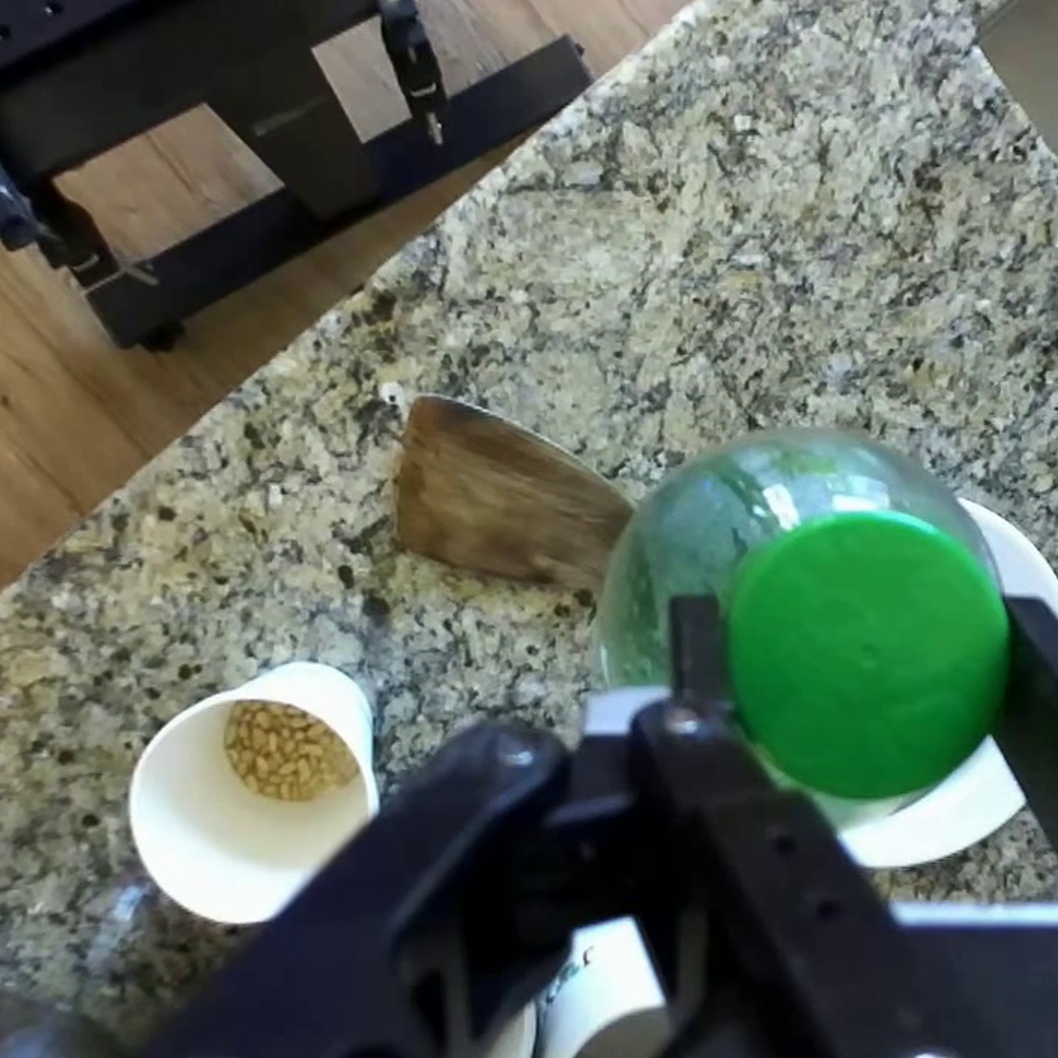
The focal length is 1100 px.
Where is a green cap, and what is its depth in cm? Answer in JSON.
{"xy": [867, 636], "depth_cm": 15.5}
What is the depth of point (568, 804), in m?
0.118
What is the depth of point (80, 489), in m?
1.351
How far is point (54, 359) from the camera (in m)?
1.327
